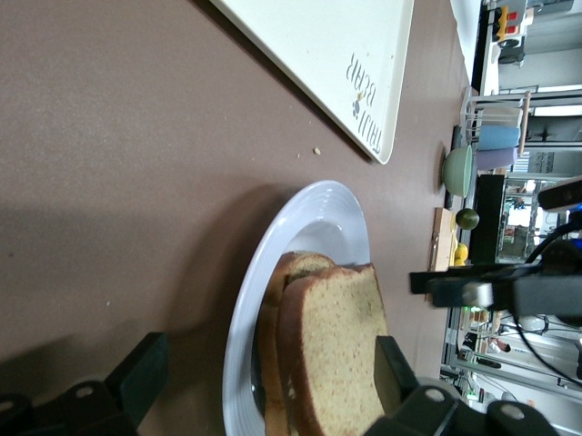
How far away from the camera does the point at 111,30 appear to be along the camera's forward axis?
0.477 ft

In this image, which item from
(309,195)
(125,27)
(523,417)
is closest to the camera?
(523,417)

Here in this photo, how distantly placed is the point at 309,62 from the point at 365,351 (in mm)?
229

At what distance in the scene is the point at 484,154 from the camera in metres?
1.13

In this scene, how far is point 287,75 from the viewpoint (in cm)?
25.2

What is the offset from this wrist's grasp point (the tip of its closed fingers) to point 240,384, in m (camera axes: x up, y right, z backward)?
(-0.030, -0.020, -0.035)

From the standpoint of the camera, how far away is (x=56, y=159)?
0.436 feet

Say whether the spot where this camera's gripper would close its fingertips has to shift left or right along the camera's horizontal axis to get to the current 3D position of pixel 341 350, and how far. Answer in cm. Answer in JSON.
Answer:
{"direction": "right", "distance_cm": 4.2}

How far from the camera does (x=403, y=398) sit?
0.11 m

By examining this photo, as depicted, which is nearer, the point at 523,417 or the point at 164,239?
the point at 523,417

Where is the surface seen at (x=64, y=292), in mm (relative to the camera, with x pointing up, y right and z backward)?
(-28, -92, -140)

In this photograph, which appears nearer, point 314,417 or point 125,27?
point 125,27

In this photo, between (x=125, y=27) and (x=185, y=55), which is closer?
(x=125, y=27)

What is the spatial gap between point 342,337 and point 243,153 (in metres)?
0.14

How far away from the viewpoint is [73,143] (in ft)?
0.45

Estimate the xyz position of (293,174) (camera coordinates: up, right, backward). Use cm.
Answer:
(3.8, 0.0, -28.2)

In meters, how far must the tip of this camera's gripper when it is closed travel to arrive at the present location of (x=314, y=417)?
0.07

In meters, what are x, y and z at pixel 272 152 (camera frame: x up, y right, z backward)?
(0.050, -0.015, -0.254)

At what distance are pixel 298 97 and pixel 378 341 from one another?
0.20 meters

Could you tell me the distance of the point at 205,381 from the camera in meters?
0.22

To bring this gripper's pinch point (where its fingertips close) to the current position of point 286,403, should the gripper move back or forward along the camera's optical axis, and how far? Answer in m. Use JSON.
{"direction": "forward", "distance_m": 0.048}

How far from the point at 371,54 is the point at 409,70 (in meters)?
0.19

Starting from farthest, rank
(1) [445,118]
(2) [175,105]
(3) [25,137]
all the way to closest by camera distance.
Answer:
(1) [445,118] > (2) [175,105] > (3) [25,137]

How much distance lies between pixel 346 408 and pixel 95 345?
154 mm

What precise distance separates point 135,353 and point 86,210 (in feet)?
0.20

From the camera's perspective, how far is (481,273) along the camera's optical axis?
0.30 meters

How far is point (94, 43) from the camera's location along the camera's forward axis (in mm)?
140
